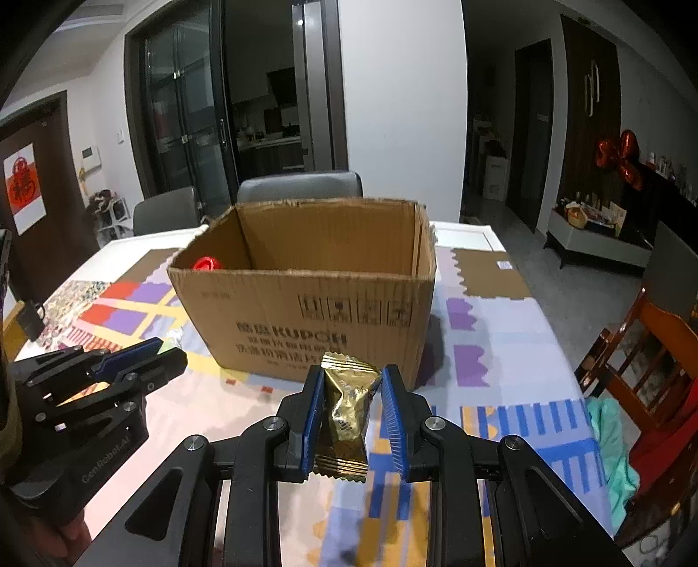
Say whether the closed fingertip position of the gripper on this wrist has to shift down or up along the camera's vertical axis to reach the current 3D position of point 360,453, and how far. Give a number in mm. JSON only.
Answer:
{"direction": "down", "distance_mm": 27}

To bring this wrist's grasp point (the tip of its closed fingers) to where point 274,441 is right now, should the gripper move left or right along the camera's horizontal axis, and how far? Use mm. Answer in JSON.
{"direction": "left", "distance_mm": 24}

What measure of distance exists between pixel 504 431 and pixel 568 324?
158.7 cm

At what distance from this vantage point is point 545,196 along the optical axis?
6.314 feet

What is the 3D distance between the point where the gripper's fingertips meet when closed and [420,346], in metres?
0.095

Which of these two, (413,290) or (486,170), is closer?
(413,290)

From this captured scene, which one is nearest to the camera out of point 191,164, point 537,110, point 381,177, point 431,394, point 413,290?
point 413,290

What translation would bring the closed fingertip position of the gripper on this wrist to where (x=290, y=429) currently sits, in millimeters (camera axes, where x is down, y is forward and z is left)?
(2, -56, 20)

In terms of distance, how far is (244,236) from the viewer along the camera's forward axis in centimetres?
33.3

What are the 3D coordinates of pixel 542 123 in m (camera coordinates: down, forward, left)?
(-1.763, 1.728, -1.882)

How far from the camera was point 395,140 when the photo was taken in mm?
1128

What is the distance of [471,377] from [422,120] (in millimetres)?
1233

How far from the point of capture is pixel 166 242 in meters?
0.662

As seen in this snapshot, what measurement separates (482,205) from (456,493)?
3.371 meters

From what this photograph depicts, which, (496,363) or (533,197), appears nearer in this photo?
(496,363)

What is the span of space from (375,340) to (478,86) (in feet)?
13.578

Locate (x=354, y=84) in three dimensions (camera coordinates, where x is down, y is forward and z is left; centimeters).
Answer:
(-101.8, 96.7, -0.7)

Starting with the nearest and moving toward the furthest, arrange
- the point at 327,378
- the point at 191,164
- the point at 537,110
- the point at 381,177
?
the point at 327,378 < the point at 381,177 < the point at 191,164 < the point at 537,110

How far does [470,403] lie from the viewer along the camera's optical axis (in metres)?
0.246

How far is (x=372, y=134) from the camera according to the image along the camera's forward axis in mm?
1126

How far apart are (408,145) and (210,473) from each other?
137.9cm

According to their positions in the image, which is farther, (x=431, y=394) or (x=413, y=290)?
(x=431, y=394)

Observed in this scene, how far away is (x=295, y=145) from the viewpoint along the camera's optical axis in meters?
2.908

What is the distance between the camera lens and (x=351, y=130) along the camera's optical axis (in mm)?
1126

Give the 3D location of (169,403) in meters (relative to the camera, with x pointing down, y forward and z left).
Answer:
(0.125, 0.254, 0.222)

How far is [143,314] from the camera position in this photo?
0.392m

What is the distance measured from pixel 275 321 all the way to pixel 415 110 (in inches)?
49.84
